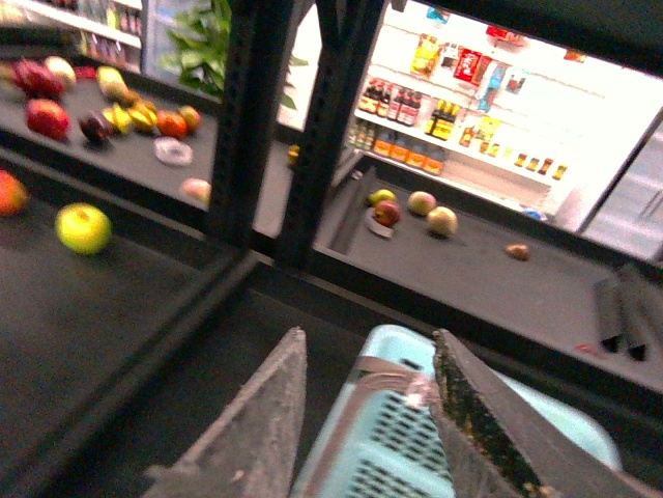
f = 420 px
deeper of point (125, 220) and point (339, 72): point (125, 220)
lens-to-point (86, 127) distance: 1.139 metres
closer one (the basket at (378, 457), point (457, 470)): point (457, 470)
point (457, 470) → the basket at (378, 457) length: 0.527 metres
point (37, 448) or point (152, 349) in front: point (37, 448)
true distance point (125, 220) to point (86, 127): 0.510 metres
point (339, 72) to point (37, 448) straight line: 0.609 metres
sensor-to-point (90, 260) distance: 0.753 metres
